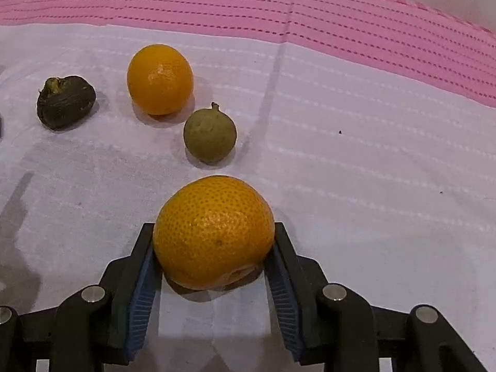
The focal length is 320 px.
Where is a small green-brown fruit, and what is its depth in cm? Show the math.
Location: (209, 134)
Endpoints: (190, 114), (228, 156)
Size in the image = √((228 − 190)² + (156 − 114)²) = 57 px
Real size ≈ 2.6 cm
Distance from the camera = focal length × real size / size in the image = 320 × 2.6 / 57 = 14.6 cm
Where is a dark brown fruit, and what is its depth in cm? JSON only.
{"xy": [65, 108], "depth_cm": 16.0}
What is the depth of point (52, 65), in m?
0.210
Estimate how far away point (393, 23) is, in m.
0.245
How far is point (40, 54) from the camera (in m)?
0.222
